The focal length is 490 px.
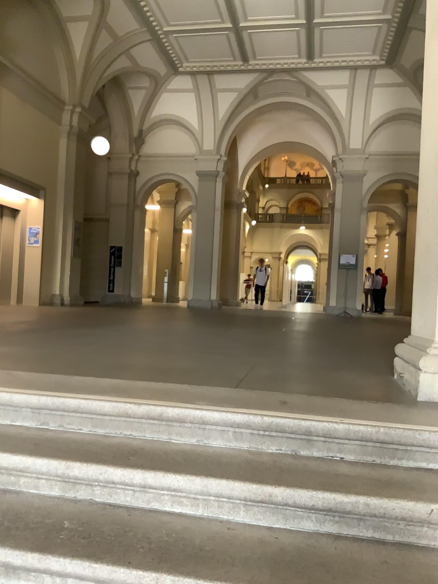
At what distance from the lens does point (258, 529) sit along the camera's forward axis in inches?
61.8

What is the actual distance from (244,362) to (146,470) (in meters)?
1.55

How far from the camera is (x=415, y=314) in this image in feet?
8.75

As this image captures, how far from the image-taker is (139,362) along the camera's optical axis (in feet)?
9.73

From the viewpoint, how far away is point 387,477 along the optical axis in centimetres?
165

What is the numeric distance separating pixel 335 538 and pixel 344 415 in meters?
0.50

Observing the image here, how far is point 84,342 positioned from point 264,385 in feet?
6.11

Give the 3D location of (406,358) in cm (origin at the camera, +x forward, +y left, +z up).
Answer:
(275, -106, -41)

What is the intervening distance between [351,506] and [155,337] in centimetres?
294

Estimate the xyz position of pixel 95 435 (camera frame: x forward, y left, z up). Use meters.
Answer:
(1.92, 0.48, -0.59)

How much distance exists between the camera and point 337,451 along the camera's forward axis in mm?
1837

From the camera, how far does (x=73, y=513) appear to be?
1607 mm

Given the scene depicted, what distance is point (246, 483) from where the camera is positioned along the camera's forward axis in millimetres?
1604

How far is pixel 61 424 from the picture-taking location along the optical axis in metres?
2.04

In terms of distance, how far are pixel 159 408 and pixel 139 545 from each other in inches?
23.5

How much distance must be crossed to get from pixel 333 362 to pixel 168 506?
6.24ft

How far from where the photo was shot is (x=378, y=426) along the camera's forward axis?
73.0 inches

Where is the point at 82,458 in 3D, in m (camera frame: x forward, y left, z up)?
(1.72, 0.48, -0.61)
